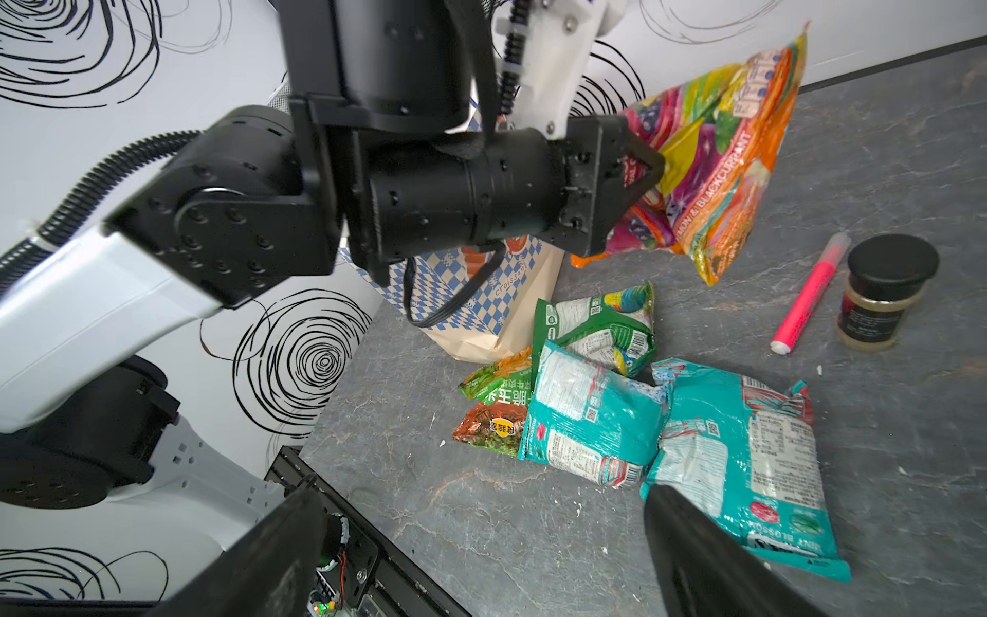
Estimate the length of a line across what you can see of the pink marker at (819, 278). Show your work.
Physical size ~ 13.7 cm
Opposite edges: (777, 353), (845, 233)
Size in pixels = sqrt((845 - 777)**2 + (353 - 233)**2) = 138 px
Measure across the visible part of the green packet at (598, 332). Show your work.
Physical size ~ 14.5 cm
Opposite edges: (533, 338), (652, 328)
Size in pixels = sqrt((652 - 533)**2 + (338 - 328)**2) = 119 px
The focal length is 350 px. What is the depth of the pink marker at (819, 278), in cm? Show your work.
Distance from the camera = focal length * physical size / size in pixels = 350 * 13.7 / 138 = 34.7 cm
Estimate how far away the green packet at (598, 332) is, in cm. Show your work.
Distance from the camera = focal length * physical size / size in pixels = 350 * 14.5 / 119 = 42.6 cm
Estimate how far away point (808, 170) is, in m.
0.41
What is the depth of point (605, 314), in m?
0.40
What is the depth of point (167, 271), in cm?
15.1
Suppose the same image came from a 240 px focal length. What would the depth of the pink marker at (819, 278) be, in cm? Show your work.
Distance from the camera = focal length * physical size / size in pixels = 240 * 13.7 / 138 = 23.8 cm
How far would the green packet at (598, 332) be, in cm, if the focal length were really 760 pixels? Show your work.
Distance from the camera = focal length * physical size / size in pixels = 760 * 14.5 / 119 = 92.6 cm
